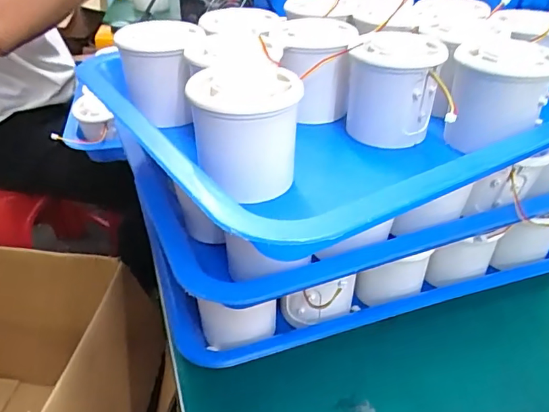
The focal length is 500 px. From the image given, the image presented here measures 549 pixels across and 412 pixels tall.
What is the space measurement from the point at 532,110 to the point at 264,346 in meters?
0.21

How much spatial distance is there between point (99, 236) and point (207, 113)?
4.673 ft

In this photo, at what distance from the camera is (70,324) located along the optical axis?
0.97 metres

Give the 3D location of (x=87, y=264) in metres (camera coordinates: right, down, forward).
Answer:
(-0.335, 0.105, 0.888)

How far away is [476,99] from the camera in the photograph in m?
0.29

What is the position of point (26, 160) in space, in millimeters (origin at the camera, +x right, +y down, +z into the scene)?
(-470, -87, 937)

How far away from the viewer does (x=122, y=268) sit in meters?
0.86

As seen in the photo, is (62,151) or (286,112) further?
(62,151)

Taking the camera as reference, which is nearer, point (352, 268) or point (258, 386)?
point (352, 268)

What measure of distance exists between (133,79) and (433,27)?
208 mm

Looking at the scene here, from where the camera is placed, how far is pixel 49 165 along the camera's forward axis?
930 millimetres

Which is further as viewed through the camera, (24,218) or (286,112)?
(24,218)

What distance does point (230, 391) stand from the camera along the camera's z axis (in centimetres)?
30.7

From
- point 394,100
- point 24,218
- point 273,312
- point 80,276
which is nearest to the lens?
point 394,100

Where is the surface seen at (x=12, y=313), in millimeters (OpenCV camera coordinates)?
(-504, 207, 952)

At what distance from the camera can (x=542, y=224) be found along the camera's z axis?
0.38 meters

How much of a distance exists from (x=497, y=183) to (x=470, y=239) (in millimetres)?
45

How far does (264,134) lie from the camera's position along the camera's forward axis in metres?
0.24

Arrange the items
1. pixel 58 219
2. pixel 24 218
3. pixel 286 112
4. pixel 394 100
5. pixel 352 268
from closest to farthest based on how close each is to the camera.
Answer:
pixel 286 112 < pixel 352 268 < pixel 394 100 < pixel 24 218 < pixel 58 219

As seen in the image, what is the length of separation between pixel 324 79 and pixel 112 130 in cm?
28.0

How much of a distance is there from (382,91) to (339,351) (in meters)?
0.17

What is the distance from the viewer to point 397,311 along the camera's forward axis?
1.092ft

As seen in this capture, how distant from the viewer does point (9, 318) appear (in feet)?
3.14
